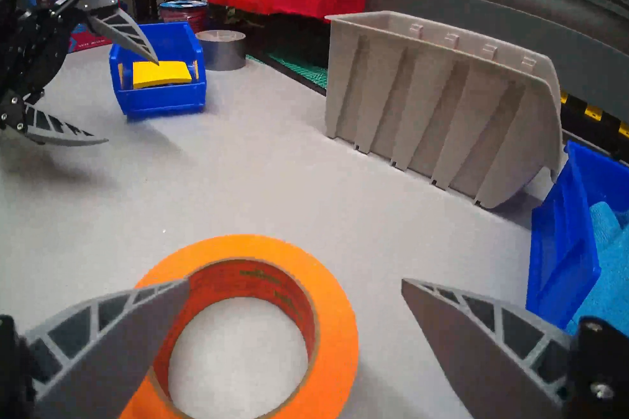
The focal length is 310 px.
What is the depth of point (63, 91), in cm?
39.8
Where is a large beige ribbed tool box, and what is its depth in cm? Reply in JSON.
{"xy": [458, 106], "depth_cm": 25.1}
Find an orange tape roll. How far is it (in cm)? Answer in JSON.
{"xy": [259, 267], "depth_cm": 16.0}
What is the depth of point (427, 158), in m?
0.283
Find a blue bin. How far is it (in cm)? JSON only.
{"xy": [563, 273], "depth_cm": 16.3}
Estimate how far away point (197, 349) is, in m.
0.155
